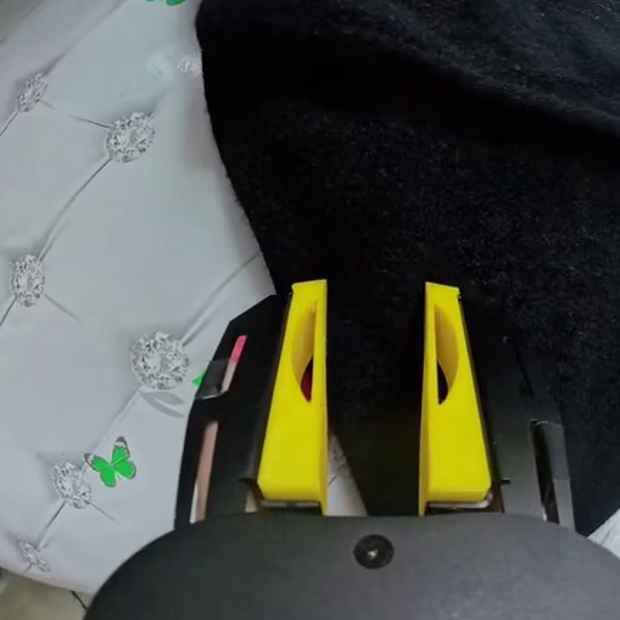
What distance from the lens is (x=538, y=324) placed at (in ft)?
0.533

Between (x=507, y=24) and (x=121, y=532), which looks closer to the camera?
(x=507, y=24)

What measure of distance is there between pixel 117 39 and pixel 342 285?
0.846ft

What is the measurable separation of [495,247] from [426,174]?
5.5 cm

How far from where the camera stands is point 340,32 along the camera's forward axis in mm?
147

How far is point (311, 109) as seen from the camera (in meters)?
0.167

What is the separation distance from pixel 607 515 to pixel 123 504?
1.149ft

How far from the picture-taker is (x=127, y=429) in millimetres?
202

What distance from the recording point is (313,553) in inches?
1.99

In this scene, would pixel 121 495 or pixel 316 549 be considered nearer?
pixel 316 549

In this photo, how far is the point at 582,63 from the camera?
148 mm

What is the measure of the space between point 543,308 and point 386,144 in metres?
0.128

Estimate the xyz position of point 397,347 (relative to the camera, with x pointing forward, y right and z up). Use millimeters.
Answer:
(172, 45, -20)

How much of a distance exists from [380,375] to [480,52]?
0.201m

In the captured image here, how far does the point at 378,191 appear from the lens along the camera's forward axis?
0.165 m

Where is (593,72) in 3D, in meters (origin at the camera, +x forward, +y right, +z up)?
(0.148, 0.194, 0.171)

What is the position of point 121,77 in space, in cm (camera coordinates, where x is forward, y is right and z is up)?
(19.5, -14.5, 15.9)

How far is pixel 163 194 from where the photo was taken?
19.7 cm

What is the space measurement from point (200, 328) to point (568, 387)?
22.2cm

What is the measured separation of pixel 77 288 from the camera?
201 millimetres

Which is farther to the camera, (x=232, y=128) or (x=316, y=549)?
(x=232, y=128)
